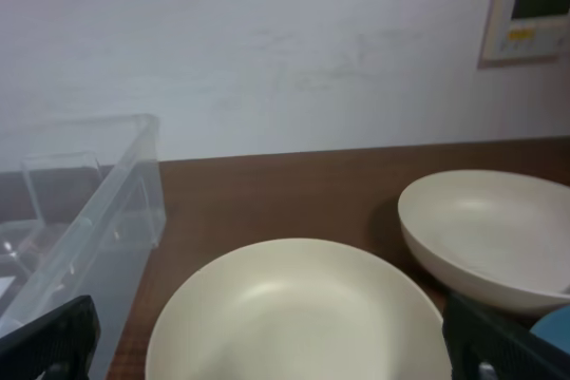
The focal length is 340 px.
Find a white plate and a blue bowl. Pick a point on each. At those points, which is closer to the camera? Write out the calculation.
White plate: at (298, 310), depth ≈ 31.3 cm
Blue bowl: at (569, 327), depth ≈ 23.2 cm
Depths: 23.2 < 31.3
Closer to the camera: blue bowl
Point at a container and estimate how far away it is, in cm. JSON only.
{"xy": [46, 215], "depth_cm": 47.2}
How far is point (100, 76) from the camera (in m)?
0.573
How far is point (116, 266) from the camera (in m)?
0.307
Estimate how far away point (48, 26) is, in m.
0.537
